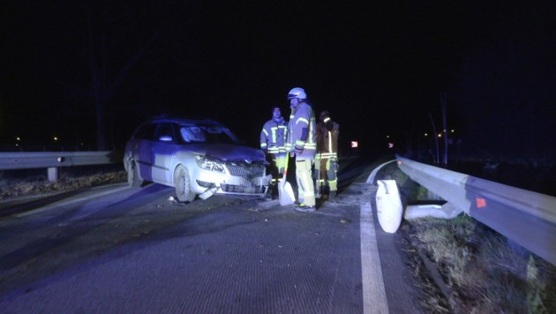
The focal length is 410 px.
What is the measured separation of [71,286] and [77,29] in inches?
763

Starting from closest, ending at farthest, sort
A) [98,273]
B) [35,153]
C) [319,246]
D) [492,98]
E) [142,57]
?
[98,273] → [319,246] → [35,153] → [142,57] → [492,98]

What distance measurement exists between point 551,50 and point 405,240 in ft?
93.8

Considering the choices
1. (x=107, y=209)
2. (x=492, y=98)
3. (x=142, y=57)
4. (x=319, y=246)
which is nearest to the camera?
(x=319, y=246)

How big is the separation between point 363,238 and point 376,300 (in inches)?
74.1

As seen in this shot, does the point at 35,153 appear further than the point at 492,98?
No

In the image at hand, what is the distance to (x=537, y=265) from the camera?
3.85 metres

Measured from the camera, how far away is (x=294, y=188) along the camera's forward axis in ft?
32.6

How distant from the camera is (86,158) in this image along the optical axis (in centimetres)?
1129

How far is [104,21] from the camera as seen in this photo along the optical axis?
64.9 ft

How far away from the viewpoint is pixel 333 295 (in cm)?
330

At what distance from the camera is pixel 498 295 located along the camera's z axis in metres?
3.13

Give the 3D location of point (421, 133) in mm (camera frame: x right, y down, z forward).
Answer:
(26305, -4290, 74500)

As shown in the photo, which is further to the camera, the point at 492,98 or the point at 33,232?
the point at 492,98

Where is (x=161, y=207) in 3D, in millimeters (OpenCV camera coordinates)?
(-2043, 887, 7098)

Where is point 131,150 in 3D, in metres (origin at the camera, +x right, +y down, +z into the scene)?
(-3.42, -0.16, 9.52)

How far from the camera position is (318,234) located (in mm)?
5316

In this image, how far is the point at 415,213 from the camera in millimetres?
5996

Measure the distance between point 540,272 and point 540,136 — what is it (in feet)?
107

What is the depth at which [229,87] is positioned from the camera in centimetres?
2992

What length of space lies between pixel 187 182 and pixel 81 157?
5.23 metres

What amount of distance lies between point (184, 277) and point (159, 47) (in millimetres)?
19344
